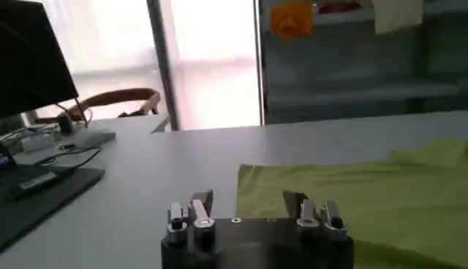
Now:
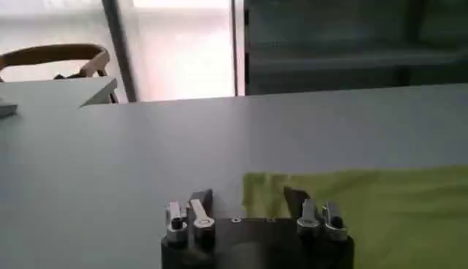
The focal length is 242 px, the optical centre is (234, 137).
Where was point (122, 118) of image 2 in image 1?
[176, 140]
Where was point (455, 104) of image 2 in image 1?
[397, 130]
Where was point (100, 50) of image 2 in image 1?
[153, 93]
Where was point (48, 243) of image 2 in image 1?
[149, 191]
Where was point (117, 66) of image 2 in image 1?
[165, 103]
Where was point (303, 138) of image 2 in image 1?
[282, 150]
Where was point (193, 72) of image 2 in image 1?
[226, 108]
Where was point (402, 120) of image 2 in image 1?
[352, 140]
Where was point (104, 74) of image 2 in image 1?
[156, 111]
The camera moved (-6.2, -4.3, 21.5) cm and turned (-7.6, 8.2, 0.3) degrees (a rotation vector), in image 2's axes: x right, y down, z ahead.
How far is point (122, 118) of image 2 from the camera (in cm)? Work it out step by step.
In image 1: (176, 140)
Lens distortion: small
Without the rotation = (176, 140) rotated by (7.6, -8.2, -0.3) degrees = (137, 108)
Parallax in x = 137 - 122 = 15 px
Pixels from centre = 137 - 234 = -97 px
Depth = (focal length * move right - pixels from centre * move ahead) / parallax = (242 * (-6.2) - (-97) * 21.5) / 15 = (-1500.4 - (-2085.5)) / 15 = 585.1 / 15 = 39.0 cm
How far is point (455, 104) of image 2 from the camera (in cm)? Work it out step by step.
In image 1: (397, 130)
Lens distortion: small
Without the rotation = (397, 130) rotated by (7.6, -8.2, -0.3) degrees = (352, 99)
Parallax in x = 352 - 455 = -103 px
Pixels from centre = 352 - 234 = 118 px
Depth = (focal length * move right - pixels from centre * move ahead) / parallax = (242 * (-6.2) - 118 * 21.5) / (-103) = (-1500.4 - 2537) / (-103) = -4037.4 / (-103) = 39.2 cm
